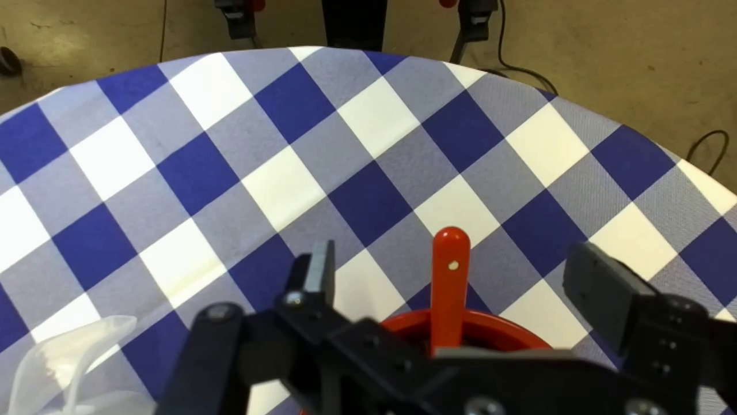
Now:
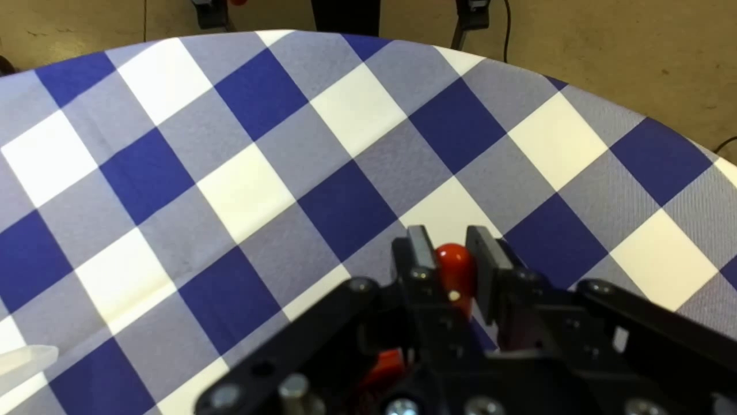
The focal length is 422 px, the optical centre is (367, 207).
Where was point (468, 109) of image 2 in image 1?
[472, 117]
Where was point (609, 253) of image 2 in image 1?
[588, 239]
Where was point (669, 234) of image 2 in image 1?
[638, 223]
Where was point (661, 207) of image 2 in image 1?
[632, 201]
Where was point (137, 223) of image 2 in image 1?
[191, 214]
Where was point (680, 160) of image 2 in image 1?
[649, 161]
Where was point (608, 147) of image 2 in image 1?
[589, 150]
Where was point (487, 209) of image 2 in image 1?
[488, 203]
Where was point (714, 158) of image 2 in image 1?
[676, 160]
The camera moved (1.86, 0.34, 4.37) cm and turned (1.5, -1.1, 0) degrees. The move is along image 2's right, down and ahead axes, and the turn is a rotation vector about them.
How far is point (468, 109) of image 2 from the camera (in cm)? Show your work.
Same point in image 1: (472, 117)
Lens distortion: small
Corrected for the turn = (472, 117) rotated by (-1.5, 1.1, 0) degrees = (480, 128)
Shift in y = 128 - 109 = 19 px
Pixels from centre = 128 - 207 = -79 px
Depth = (focal length * move down - pixels from centre * move ahead) / shift = (422 * 0.34 - (-79) * 4.37) / 19 = (143.48 - (-345.23)) / 19 = 488.71 / 19 = 25.7 cm
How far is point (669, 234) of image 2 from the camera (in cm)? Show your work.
Same point in image 1: (638, 223)
Lens distortion: small
Corrected for the turn = (638, 223) rotated by (-1.5, 1.1, 0) degrees = (650, 234)
Shift in x = 650 - 669 = -19 px
Pixels from centre = 650 - 367 = 283 px
Depth = (focal length * move right - pixels from centre * move ahead) / shift = (422 * 1.86 - 283 * 4.37) / (-19) = (784.92 - 1236.71) / (-19) = -451.79 / (-19) = 23.8 cm
